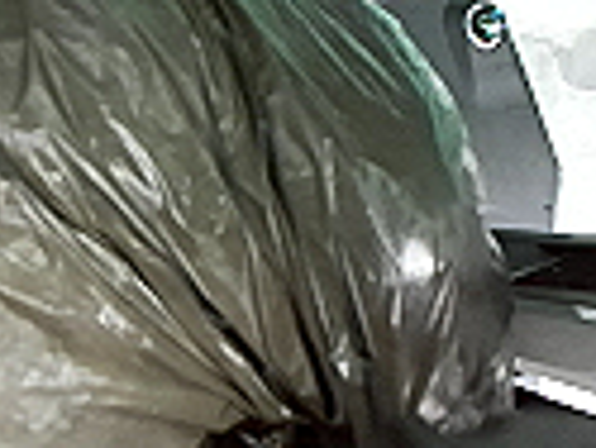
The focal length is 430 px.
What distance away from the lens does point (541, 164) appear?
581 millimetres

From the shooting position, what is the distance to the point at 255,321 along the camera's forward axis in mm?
126

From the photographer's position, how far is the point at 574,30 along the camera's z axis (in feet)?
3.889

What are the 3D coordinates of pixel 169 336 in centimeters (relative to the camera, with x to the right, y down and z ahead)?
(-3.8, 3.3, 12.4)

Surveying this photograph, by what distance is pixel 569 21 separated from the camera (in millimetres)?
1183

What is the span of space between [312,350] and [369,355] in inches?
0.70

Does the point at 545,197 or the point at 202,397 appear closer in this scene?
the point at 202,397

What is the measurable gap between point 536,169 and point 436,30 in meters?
0.215

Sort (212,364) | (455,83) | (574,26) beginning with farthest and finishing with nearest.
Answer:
(574,26)
(455,83)
(212,364)

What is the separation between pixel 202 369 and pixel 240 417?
0.020 m

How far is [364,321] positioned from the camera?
0.439ft

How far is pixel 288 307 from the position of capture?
12.9 centimetres

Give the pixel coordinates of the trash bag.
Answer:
(216, 216)

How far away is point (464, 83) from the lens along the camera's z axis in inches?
21.33

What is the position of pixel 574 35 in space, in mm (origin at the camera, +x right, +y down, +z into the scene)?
(710, -488, 1191)

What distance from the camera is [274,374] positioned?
129mm

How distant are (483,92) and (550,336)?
0.402m
